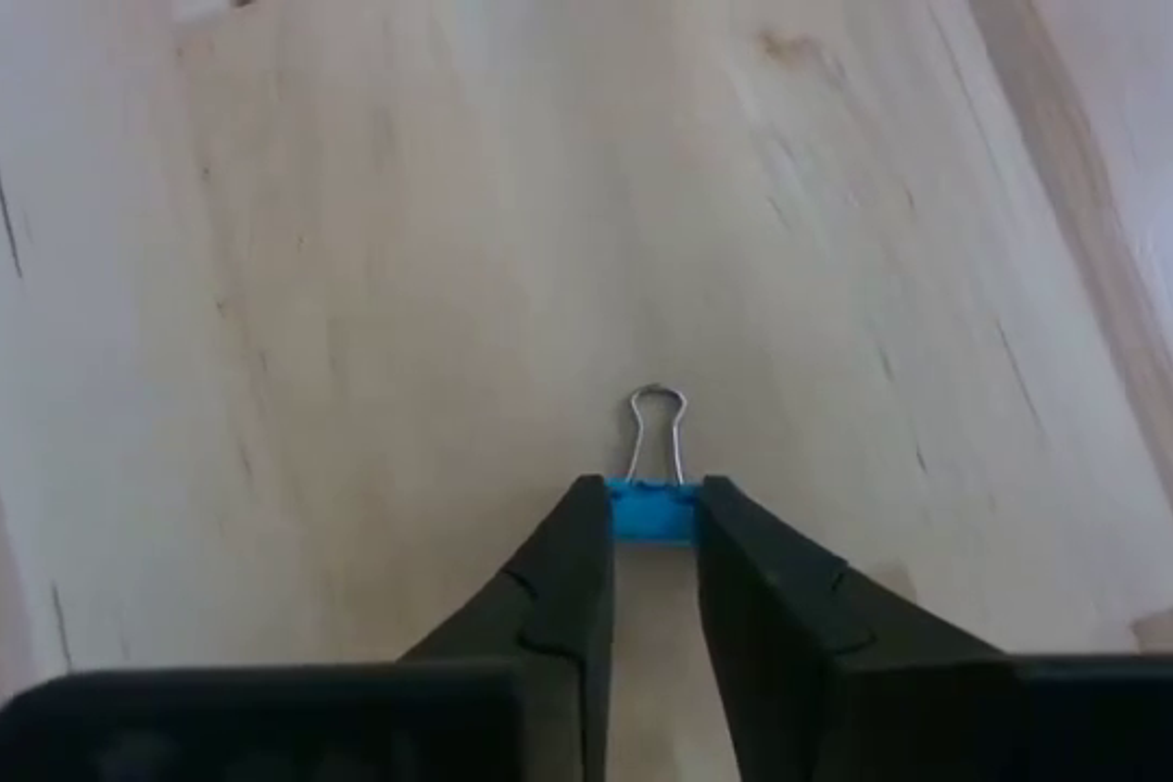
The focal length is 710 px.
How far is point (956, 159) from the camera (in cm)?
11.4
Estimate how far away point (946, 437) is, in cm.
10.9
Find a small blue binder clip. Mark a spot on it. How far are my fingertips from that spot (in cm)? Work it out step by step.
Where the fingertips would meet: pixel (670, 506), depth ≈ 10.9 cm
Small blue binder clip: pixel (654, 502), depth ≈ 10.1 cm
Ahead = object depth - fingertip depth = 10.1 - 10.9 = -0.8 cm
Right of the fingertips ≈ -0.3 cm
Down from the fingertips ≈ -0.2 cm
Straight-line distance = √(ahead² + right² + down²) = √((-0.8)² + (-0.3)² + (-0.2)²) = 0.9 cm
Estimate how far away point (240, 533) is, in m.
0.111
